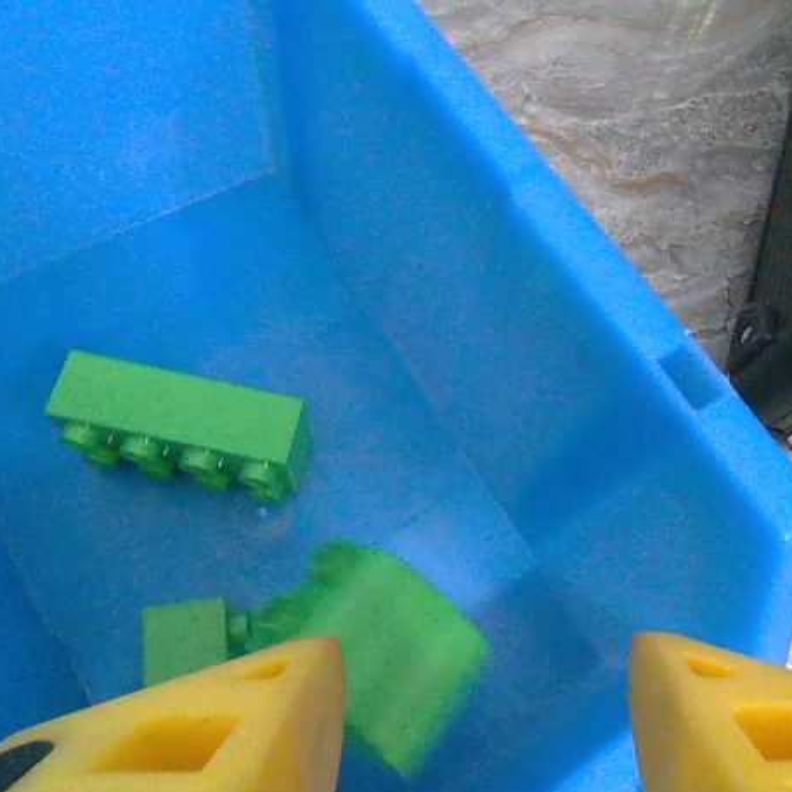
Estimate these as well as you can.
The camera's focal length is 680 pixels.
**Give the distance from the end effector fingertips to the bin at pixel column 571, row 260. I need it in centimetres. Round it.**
7 cm

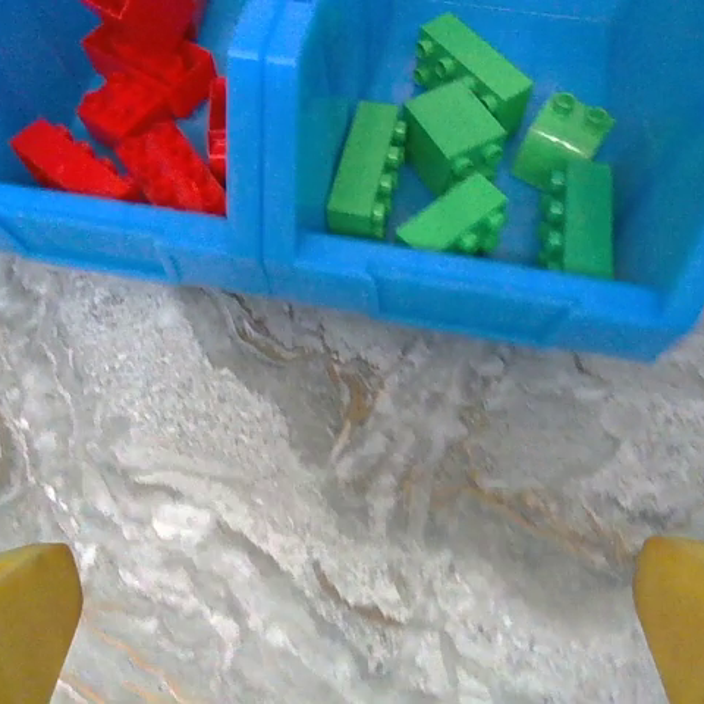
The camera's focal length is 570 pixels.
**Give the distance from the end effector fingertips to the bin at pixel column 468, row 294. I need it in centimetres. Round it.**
13 cm

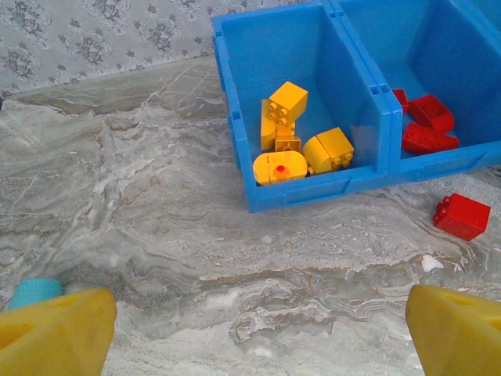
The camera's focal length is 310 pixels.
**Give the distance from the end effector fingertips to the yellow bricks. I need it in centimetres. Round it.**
27 cm

